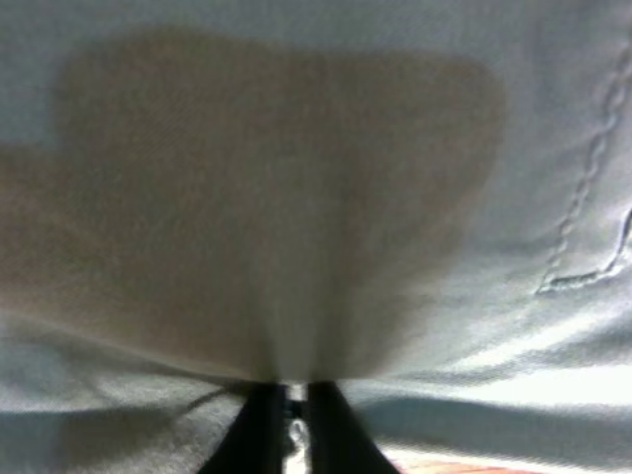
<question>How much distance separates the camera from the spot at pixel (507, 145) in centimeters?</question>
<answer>around 7.1cm</answer>
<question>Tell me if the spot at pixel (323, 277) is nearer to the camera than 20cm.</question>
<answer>yes</answer>
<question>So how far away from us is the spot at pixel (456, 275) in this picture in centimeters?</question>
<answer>around 8.7cm</answer>
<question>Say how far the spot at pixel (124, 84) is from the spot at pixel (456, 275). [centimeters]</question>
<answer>around 6.8cm</answer>
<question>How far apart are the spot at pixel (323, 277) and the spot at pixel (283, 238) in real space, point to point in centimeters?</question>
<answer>around 1.2cm</answer>
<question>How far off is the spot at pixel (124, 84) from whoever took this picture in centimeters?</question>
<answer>around 5.9cm</answer>
